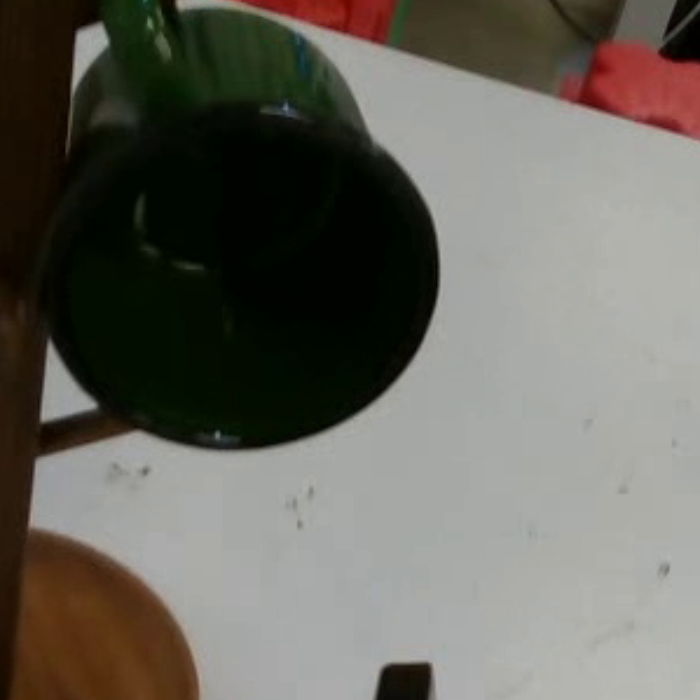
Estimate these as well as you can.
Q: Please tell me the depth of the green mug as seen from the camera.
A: 404 mm
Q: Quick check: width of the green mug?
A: 82 mm
